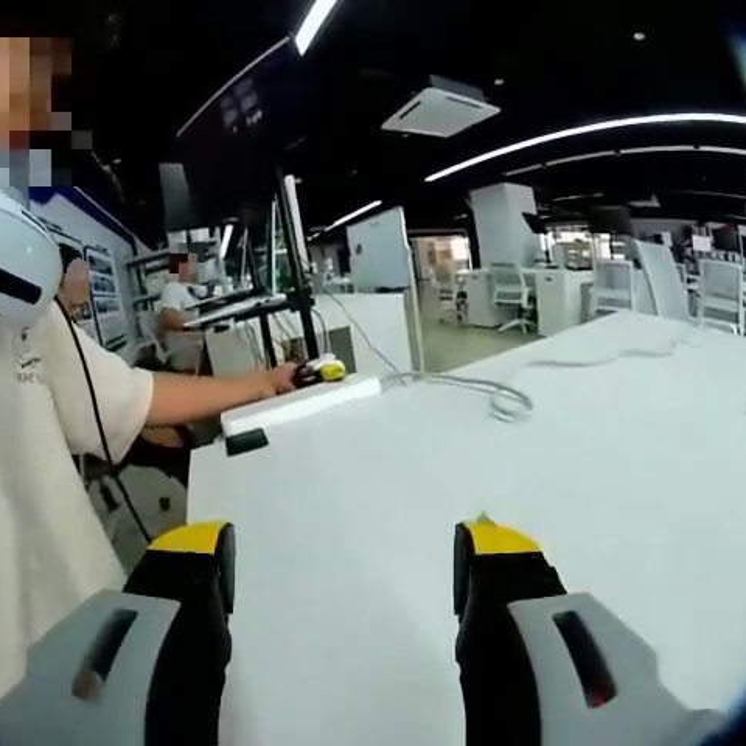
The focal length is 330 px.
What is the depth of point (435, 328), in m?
4.444
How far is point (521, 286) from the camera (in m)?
3.174
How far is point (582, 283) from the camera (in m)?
2.764
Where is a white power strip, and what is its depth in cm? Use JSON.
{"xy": [311, 400], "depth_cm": 43.4}
